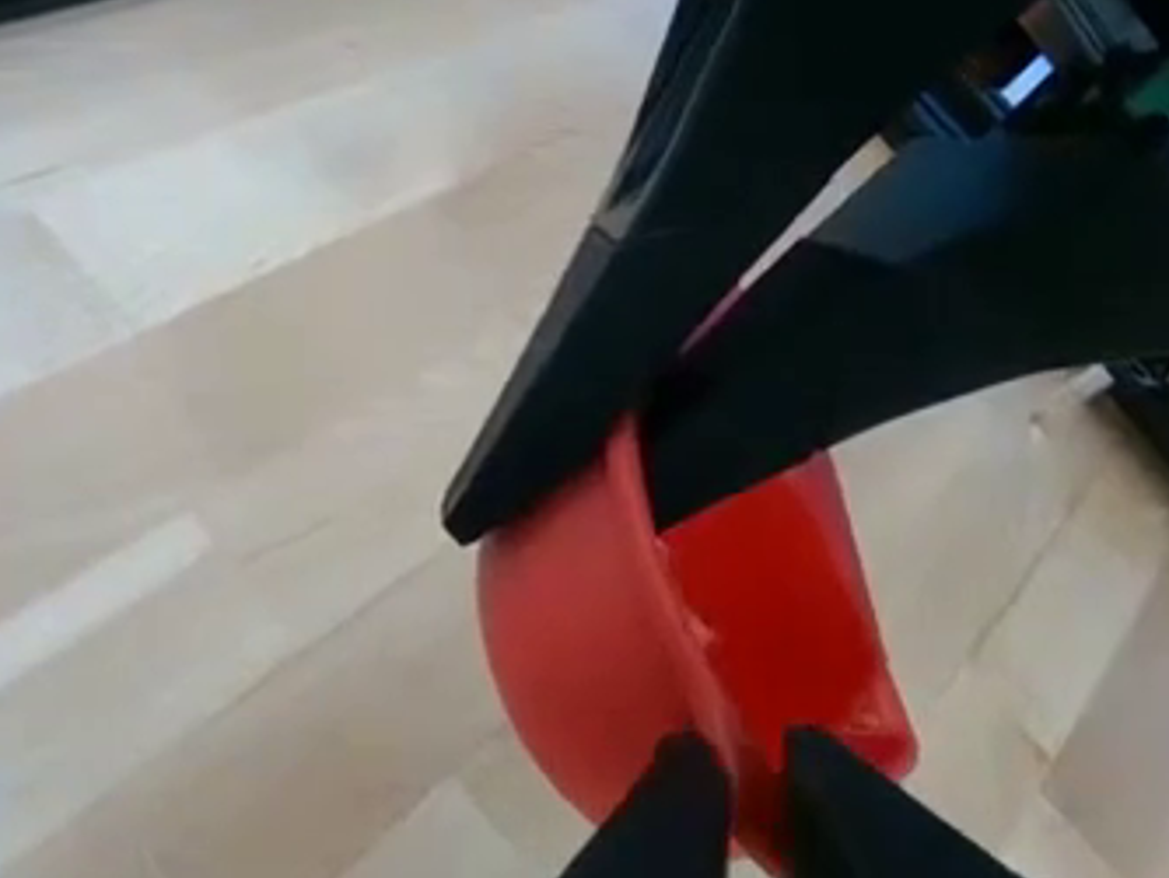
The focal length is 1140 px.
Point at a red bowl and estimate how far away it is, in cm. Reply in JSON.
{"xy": [621, 680], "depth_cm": 11.3}
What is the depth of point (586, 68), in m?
0.435
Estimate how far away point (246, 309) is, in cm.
31.8
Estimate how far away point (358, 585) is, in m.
0.299
